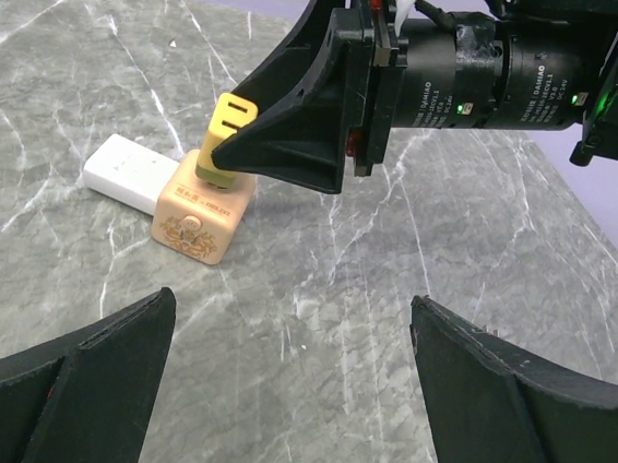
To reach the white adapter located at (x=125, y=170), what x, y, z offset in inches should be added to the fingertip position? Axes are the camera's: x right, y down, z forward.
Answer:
-5.1, -3.1, 6.6
